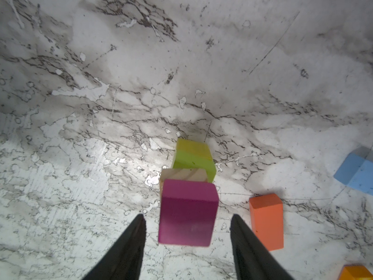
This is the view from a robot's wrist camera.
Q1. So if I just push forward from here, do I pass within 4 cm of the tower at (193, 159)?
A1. yes

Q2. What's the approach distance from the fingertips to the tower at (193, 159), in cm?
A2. The approach depth from the fingertips to the tower at (193, 159) is about 3 cm.

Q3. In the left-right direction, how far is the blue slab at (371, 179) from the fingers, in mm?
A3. To be in line with the blue slab at (371, 179), the fingertips should slide 178 mm right.

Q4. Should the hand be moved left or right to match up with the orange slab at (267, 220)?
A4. From the hand's current position, the orange slab at (267, 220) is to the right.

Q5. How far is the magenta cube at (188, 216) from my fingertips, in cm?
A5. Straight-line range from the fingertips to the magenta cube at (188, 216): 2 cm.

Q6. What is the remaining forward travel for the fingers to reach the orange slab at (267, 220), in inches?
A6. Moving straight along its axis, the tool tip reaches the level of the orange slab at (267, 220) after 2 in.

